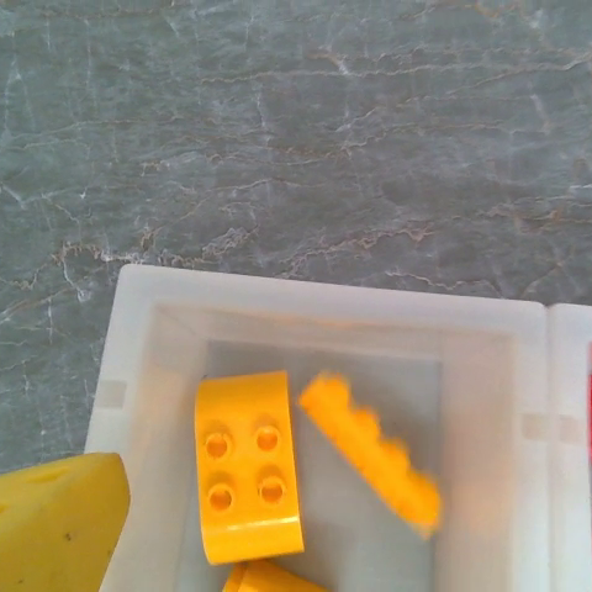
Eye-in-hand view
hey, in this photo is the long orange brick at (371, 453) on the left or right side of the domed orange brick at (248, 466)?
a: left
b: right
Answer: b
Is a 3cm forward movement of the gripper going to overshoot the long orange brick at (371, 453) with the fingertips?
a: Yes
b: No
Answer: b
